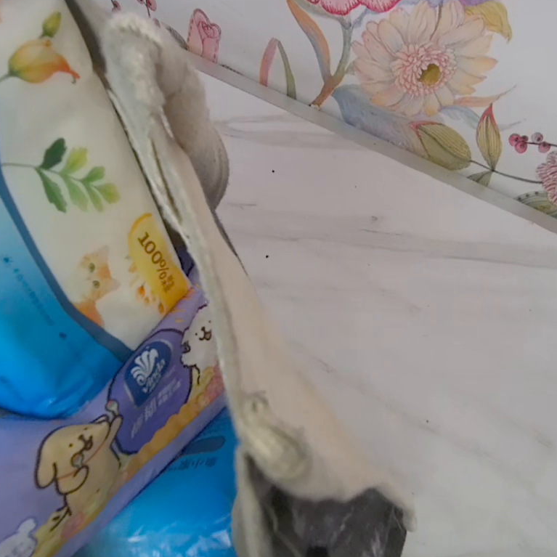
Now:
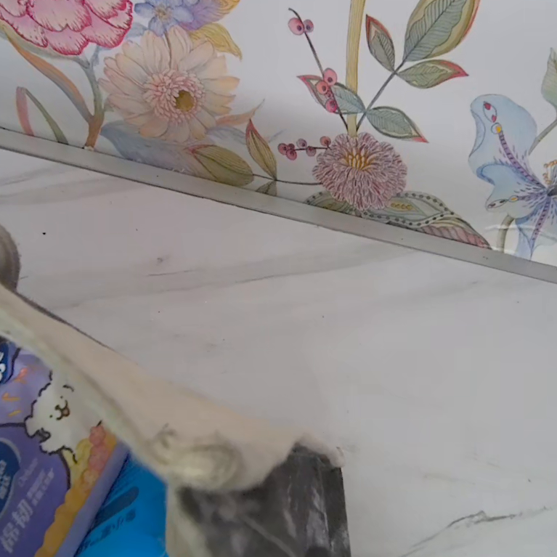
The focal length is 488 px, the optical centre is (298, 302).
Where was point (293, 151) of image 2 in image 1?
[525, 144]
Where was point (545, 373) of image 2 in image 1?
out of view
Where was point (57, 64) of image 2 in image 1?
[320, 21]
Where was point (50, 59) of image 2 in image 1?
[314, 16]
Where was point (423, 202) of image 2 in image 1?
out of view
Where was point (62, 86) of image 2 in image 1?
[315, 43]
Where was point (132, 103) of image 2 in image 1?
[376, 69]
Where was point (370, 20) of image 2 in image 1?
out of view
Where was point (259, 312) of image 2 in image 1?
[465, 290]
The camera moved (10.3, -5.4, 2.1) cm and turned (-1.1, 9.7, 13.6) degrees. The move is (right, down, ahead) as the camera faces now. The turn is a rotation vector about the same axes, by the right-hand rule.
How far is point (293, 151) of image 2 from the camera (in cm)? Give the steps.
Match in image 1: (525, 144)
Lens distortion: small, but non-square pixels can throw off triangulation
Estimated depth ≈ 47.7 cm
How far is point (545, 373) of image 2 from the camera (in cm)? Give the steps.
Match in image 1: out of view, so can't triangulate
Estimated depth ≈ 42.8 cm
